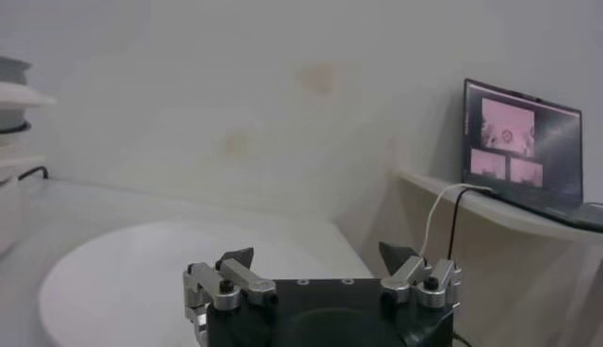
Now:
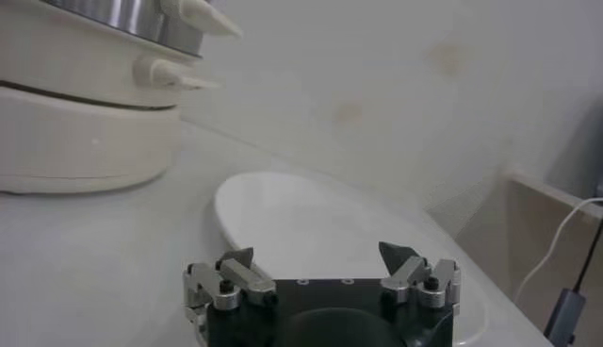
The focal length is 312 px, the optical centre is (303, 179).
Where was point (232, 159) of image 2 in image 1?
[112, 215]
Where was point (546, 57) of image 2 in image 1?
[402, 66]
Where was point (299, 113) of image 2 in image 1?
[186, 153]
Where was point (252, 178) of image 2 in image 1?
[116, 236]
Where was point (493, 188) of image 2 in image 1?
[387, 188]
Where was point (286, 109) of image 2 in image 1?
[173, 151]
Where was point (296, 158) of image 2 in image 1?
[193, 197]
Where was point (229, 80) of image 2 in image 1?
[106, 132]
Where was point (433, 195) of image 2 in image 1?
[335, 206]
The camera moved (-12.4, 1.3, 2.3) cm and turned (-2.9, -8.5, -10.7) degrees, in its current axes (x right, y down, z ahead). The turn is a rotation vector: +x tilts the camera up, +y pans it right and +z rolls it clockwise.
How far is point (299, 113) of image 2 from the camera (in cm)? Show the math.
In image 1: (186, 153)
Lens distortion: small
Corrected for the turn = (186, 153) rotated by (2.9, 8.5, 10.7) degrees = (243, 122)
Parallax in x = 243 - 299 = -56 px
Pixels from centre = 243 - 303 = -60 px
Depth = (focal length * move right - pixels from centre * move ahead) / parallax = (312 * (-12.4) - (-60) * 2.3) / (-56) = (-3868.8 - (-138)) / (-56) = -3730.8 / (-56) = 66.6 cm
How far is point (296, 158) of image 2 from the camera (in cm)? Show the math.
In image 1: (193, 197)
Lens distortion: small
Corrected for the turn = (193, 197) rotated by (2.9, 8.5, 10.7) degrees = (243, 165)
Parallax in x = 243 - 296 = -53 px
Pixels from centre = 243 - 303 = -60 px
Depth = (focal length * move right - pixels from centre * move ahead) / parallax = (312 * (-12.4) - (-60) * 2.3) / (-53) = (-3868.8 - (-138)) / (-53) = -3730.8 / (-53) = 70.4 cm
